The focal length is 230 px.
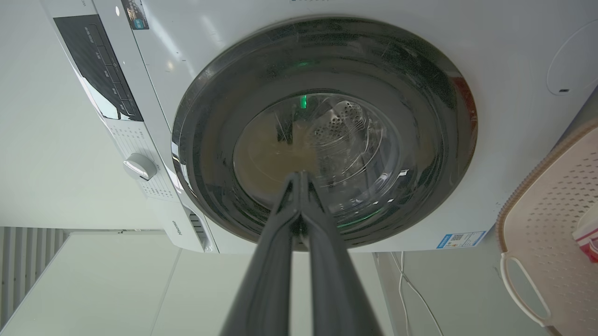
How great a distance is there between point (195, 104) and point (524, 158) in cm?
60.3

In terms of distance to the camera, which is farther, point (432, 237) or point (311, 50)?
point (432, 237)

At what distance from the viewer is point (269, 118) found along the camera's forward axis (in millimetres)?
368

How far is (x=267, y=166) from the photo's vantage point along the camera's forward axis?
462 mm

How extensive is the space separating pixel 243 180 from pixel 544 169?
497 millimetres

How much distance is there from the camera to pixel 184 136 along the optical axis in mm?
340

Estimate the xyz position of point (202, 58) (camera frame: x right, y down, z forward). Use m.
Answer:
(-0.131, -0.150, 0.318)

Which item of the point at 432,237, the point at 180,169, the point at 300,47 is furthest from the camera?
the point at 432,237

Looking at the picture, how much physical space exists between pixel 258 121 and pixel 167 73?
0.488 feet

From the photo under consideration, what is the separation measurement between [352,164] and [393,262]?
1.026 meters

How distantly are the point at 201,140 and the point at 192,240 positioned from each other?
1.096ft

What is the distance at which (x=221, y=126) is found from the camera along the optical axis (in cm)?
34.5

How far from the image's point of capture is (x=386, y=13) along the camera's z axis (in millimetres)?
283

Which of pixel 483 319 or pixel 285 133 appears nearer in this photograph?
pixel 285 133

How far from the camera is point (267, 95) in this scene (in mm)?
312

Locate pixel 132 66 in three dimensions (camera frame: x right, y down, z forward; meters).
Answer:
(-0.245, -0.147, 0.335)

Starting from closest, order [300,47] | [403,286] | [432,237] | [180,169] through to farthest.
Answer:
[300,47]
[180,169]
[432,237]
[403,286]

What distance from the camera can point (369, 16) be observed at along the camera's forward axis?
0.932 ft

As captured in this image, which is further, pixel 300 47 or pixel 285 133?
pixel 285 133

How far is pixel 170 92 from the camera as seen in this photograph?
35.3 centimetres

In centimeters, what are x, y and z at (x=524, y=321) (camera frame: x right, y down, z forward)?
(52.7, 36.2, 49.2)

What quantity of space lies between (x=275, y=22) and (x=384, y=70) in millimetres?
149

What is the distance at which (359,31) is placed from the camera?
26.9 cm
